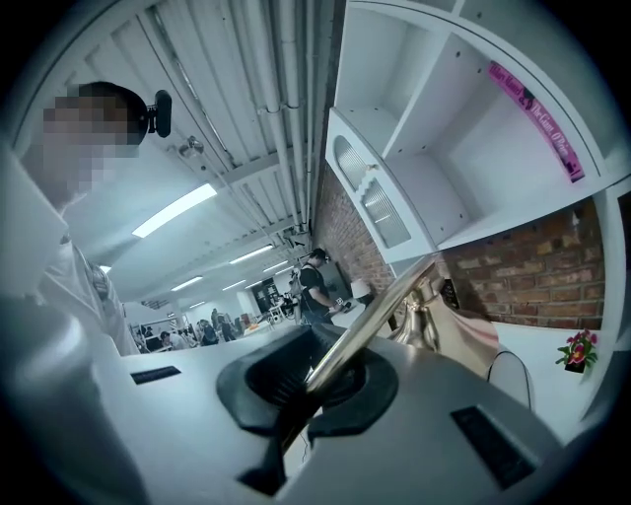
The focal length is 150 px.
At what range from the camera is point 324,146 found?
1.359 metres

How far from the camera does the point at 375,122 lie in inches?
17.80

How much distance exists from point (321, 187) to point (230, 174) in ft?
4.050

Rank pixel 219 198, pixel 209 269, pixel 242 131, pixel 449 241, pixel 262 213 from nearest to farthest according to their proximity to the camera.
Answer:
pixel 449 241 → pixel 242 131 → pixel 219 198 → pixel 262 213 → pixel 209 269

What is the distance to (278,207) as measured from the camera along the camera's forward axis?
3004 millimetres

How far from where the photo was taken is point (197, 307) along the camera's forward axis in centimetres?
325.0

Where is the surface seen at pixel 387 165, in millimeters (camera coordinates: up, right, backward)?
(269, 240, -405)

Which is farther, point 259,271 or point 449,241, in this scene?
point 259,271

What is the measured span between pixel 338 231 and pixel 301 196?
785 millimetres

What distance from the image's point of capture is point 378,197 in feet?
1.705

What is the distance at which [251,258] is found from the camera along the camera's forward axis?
11.576 ft

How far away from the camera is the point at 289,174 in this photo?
163.4 cm

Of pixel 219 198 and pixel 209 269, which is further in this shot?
pixel 209 269

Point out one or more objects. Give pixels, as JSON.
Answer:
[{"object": "thin brass stem", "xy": [380, 317]}]

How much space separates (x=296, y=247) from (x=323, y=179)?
2.029m

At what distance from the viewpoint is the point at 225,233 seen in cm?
296.7

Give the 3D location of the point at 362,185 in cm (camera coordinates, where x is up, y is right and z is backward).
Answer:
(26.3, 20.5, -56.4)

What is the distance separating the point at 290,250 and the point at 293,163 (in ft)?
7.274
